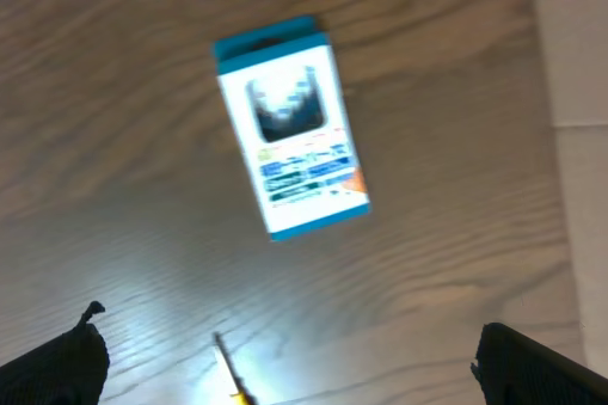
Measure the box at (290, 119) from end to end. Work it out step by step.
True size ≈ 14.9 cm
Endpoints: (264, 28), (322, 226)
Apparent size = √((322 − 264)² + (226 − 28)²) = 206 px
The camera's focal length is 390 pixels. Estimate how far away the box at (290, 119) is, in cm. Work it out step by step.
Depth = focal length × true size / apparent size = 390 × 14.9 / 206 = 28.2 cm
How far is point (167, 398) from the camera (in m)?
0.327
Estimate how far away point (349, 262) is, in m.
0.319
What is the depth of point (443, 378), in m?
0.353
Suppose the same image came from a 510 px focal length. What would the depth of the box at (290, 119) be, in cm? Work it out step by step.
Depth = focal length × true size / apparent size = 510 × 14.9 / 206 = 36.9 cm
